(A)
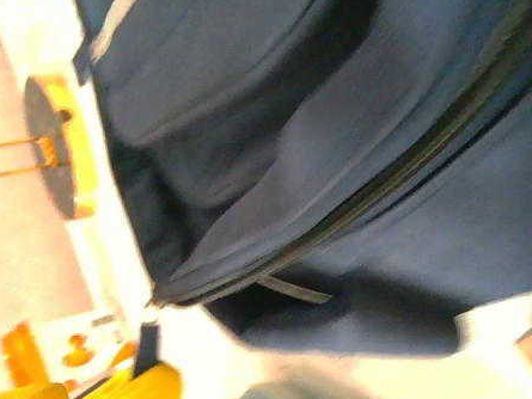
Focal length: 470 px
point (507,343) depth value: 16cm
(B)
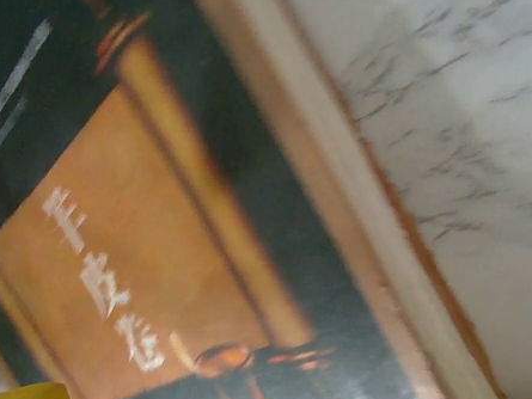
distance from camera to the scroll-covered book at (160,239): 10cm
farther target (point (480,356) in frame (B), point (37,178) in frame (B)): point (37,178) in frame (B)
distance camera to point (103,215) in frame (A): 50cm
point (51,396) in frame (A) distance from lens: 9cm
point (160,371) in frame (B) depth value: 12cm
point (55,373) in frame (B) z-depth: 14cm
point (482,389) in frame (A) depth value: 17cm
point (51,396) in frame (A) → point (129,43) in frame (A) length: 15cm
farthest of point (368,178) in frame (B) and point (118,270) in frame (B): point (118,270) in frame (B)
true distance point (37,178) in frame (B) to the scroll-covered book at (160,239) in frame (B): 4cm
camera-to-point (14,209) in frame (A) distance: 66cm
